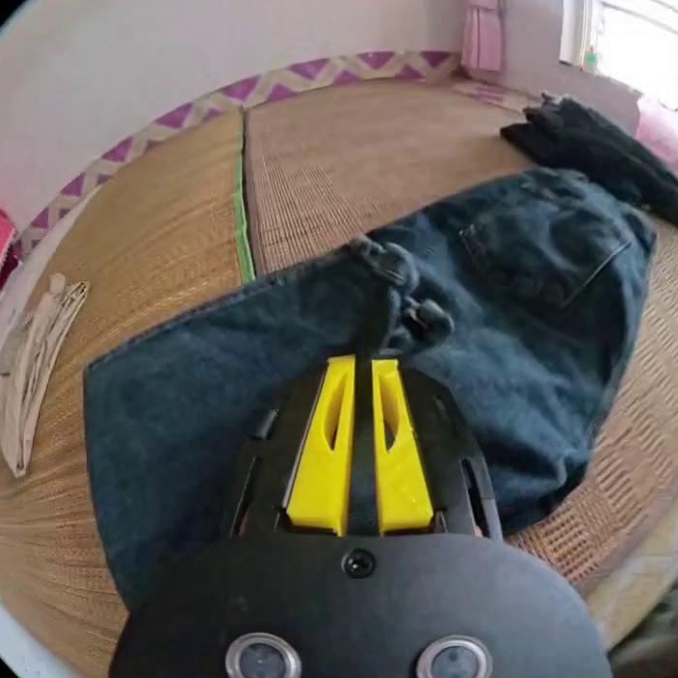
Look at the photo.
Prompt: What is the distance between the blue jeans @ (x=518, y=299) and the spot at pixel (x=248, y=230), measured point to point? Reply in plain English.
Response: The straight-line distance between the blue jeans @ (x=518, y=299) and the spot at pixel (x=248, y=230) is 49.3 centimeters.

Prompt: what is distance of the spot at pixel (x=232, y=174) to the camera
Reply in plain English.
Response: The distance from the camera to the spot at pixel (x=232, y=174) is 70.5 centimeters.

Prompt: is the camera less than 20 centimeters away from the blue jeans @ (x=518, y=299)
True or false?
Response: False.

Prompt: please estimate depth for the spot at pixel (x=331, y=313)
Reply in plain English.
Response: The picture puts the spot at pixel (x=331, y=313) at a depth of 33.6 centimeters.

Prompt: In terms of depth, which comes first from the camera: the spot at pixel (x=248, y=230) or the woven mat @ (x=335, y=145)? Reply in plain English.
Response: Checking the spot at pixel (x=248, y=230) against the woven mat @ (x=335, y=145), the one with less depth is the spot at pixel (x=248, y=230).

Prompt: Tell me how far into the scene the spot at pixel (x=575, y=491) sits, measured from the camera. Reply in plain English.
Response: Relative to the camera, the spot at pixel (x=575, y=491) sits at a depth of 19.4 centimeters.

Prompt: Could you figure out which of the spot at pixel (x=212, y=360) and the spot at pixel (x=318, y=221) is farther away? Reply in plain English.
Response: Depth comparison of the spot at pixel (x=212, y=360) and the spot at pixel (x=318, y=221): the farther is the spot at pixel (x=318, y=221).

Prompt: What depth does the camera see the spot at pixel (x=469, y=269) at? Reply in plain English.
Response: The camera depth at the spot at pixel (x=469, y=269) is 35.2 centimeters.

